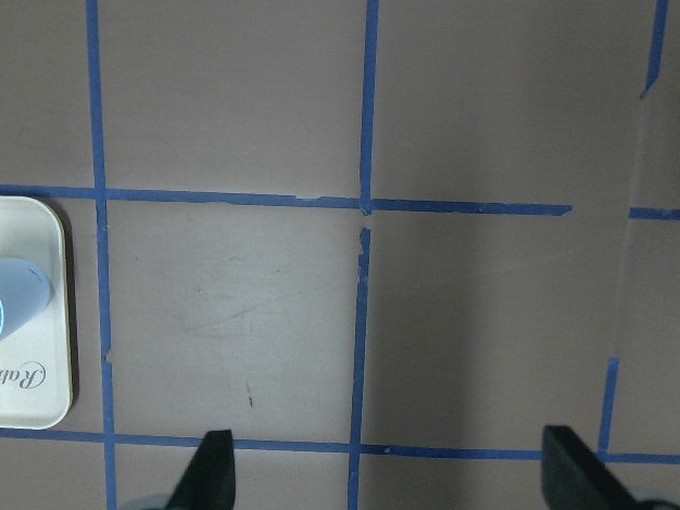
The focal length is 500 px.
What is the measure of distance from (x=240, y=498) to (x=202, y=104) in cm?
38.3

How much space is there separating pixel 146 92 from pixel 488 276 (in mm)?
348

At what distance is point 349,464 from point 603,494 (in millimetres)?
420

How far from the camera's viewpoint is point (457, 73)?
1.433ft

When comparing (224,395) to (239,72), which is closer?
(239,72)

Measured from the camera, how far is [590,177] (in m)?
0.448

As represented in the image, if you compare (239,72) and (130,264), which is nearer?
(239,72)

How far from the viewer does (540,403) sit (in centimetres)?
48.2

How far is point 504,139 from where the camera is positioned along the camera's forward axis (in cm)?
44.5

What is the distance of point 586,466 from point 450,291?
0.350 metres

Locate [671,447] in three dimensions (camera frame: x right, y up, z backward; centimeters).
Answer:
(32.6, -19.0, -48.7)

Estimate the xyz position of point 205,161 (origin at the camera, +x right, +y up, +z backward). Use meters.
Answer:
(-0.120, 0.084, -0.454)

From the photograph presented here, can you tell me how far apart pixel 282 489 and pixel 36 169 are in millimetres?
383

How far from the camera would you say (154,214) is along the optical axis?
46.2 cm

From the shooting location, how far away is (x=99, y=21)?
17.20 inches

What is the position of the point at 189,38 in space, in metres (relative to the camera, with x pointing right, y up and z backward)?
(-0.130, 0.187, -0.437)

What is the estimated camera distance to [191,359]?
0.484 meters

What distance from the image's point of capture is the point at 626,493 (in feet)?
0.365

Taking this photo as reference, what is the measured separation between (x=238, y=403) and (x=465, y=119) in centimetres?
33.9

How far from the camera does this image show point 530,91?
43.8 cm

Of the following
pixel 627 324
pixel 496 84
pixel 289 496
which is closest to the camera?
pixel 496 84

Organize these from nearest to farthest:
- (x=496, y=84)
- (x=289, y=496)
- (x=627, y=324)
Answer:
(x=496, y=84)
(x=627, y=324)
(x=289, y=496)

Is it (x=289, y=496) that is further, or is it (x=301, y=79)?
(x=289, y=496)
